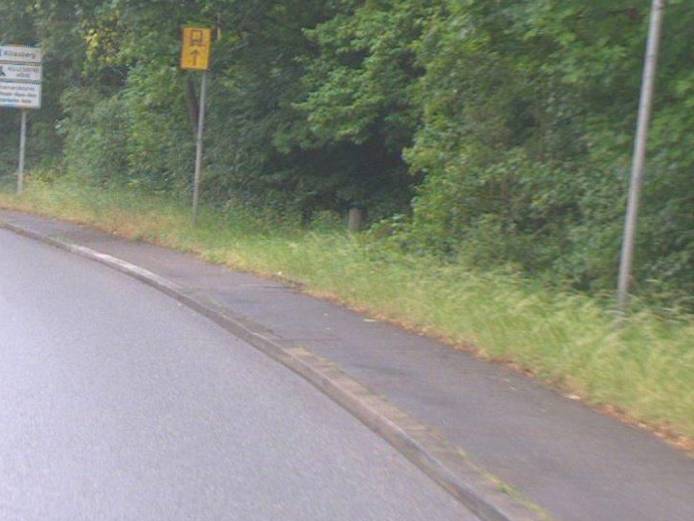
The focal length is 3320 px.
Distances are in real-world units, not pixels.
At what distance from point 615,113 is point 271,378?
8419 millimetres

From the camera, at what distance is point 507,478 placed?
14.7 metres

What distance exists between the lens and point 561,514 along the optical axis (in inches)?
523

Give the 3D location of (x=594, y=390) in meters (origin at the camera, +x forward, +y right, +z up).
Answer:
(19.78, 1.47, -0.77)

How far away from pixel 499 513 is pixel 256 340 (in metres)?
12.3

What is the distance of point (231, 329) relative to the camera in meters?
27.5

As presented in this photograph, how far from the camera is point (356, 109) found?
46252 millimetres

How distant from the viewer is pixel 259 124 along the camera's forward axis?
171 ft

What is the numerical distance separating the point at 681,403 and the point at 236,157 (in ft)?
132

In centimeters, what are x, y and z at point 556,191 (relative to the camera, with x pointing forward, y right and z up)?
(3169, 199, 66)

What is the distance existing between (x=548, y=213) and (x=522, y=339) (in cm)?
989

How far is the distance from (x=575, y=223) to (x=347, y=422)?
12.5 metres

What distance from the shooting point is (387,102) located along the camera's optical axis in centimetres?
4490

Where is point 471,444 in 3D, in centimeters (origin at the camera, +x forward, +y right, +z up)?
(1623, 61, -89)

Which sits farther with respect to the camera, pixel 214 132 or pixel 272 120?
pixel 214 132

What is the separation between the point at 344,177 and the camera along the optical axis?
50.1m

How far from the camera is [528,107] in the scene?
32.1 meters

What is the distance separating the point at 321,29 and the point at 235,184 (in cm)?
542

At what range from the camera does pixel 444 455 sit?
1600 centimetres
